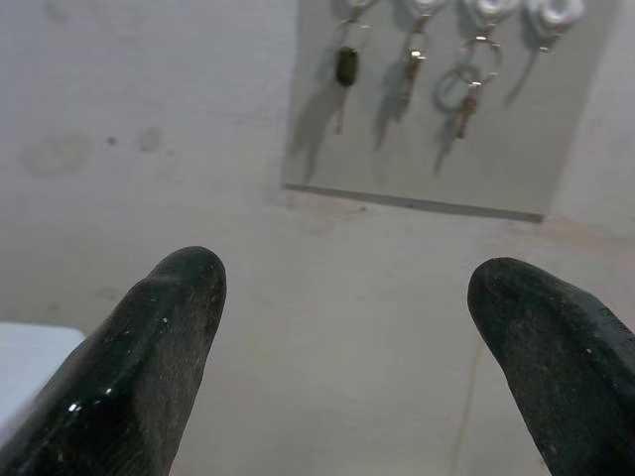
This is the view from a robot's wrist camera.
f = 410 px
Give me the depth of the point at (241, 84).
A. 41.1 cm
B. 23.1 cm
A. 41.1 cm
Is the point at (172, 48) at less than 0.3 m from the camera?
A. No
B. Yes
A. No
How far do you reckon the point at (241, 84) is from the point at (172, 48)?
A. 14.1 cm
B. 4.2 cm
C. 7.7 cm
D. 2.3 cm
C. 7.7 cm
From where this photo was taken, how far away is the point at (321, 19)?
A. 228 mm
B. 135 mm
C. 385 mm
C. 385 mm
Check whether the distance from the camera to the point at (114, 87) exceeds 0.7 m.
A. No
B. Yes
A. No
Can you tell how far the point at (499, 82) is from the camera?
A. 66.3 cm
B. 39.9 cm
B. 39.9 cm
